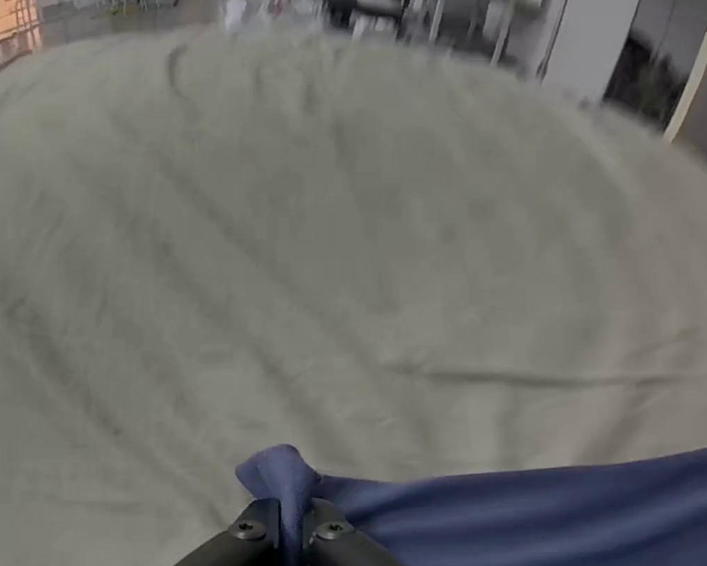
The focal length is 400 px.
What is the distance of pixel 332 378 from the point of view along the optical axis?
0.161 metres

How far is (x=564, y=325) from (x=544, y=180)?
0.193 meters

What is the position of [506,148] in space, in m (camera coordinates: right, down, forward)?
(0.161, -0.140, 0.385)

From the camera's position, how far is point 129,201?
0.706ft

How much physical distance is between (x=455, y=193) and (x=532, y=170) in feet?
0.436

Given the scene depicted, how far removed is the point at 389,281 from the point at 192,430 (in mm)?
123

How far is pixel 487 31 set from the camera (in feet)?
13.011

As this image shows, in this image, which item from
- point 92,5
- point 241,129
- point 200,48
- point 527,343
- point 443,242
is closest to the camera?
point 527,343

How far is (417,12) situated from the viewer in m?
3.715

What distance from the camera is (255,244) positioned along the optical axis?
20.7 cm

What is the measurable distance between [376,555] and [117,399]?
116mm

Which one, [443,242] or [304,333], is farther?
[443,242]

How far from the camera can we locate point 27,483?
98 millimetres

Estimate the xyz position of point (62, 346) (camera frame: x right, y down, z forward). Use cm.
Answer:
(-12.6, 2.5, 14.0)

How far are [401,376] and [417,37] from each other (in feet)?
13.176

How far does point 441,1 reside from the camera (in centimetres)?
344.5

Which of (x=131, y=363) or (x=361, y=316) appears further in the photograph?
(x=361, y=316)

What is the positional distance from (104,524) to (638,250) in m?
0.430

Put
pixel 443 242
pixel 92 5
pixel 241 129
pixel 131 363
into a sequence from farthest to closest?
pixel 92 5
pixel 241 129
pixel 443 242
pixel 131 363

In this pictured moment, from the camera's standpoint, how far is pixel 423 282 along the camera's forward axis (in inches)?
8.42

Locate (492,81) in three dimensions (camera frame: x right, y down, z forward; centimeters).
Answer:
(24.8, -34.8, 61.8)

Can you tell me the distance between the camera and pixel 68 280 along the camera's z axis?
0.165 m

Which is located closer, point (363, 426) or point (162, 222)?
point (363, 426)
